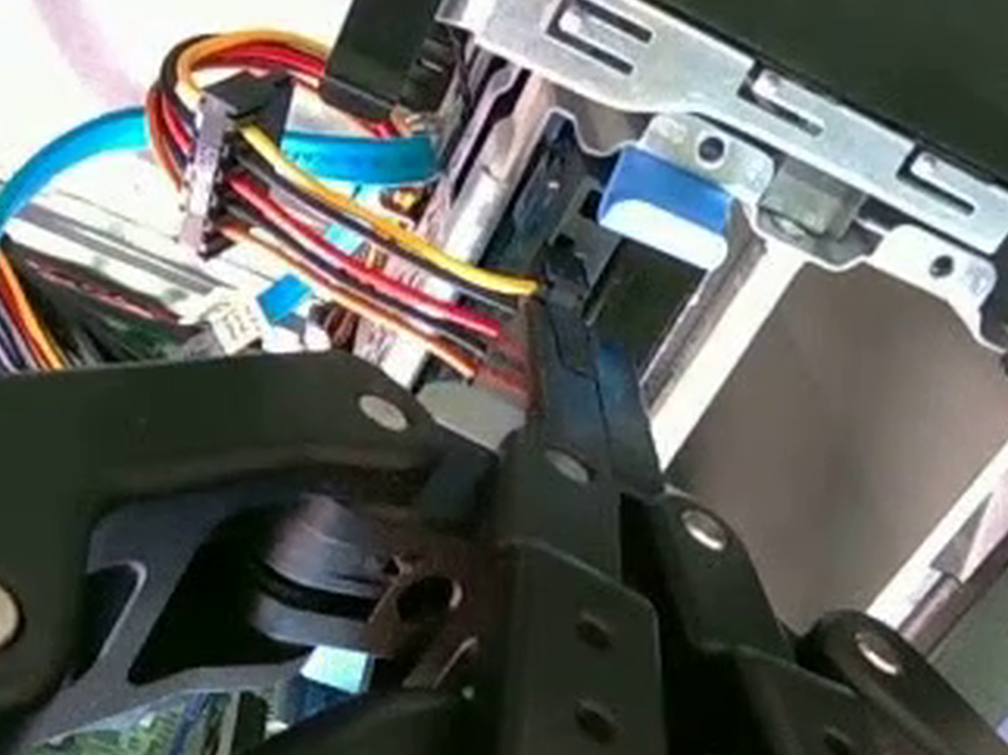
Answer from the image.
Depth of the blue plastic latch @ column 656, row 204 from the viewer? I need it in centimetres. Maybe 15.3 centimetres.
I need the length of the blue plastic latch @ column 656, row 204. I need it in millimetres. Somewhere around 16 millimetres.
